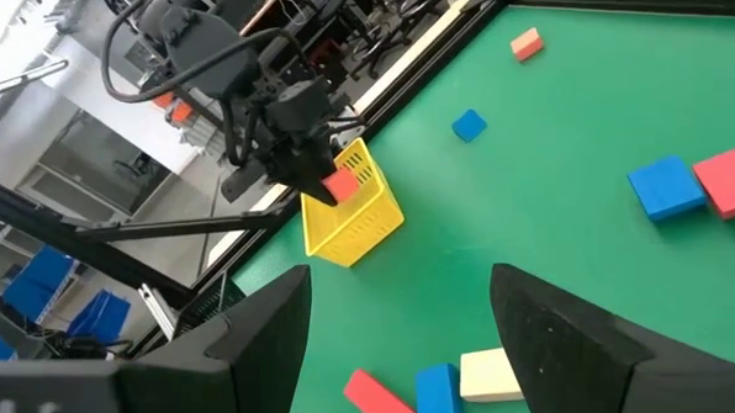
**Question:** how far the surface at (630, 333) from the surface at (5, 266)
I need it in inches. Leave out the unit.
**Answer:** 165.6

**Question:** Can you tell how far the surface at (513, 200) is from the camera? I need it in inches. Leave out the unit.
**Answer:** 14.2

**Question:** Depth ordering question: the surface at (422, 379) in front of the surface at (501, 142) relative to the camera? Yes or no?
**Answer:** Yes.

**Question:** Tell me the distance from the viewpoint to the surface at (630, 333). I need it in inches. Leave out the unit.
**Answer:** 2.6

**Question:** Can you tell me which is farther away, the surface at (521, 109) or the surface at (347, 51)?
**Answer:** surface at (347, 51)

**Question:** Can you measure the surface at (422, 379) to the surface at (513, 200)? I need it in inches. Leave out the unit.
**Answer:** 6.9

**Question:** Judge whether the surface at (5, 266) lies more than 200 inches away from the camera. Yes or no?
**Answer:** No.

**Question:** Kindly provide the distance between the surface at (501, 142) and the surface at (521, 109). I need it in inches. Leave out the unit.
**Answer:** 1.8

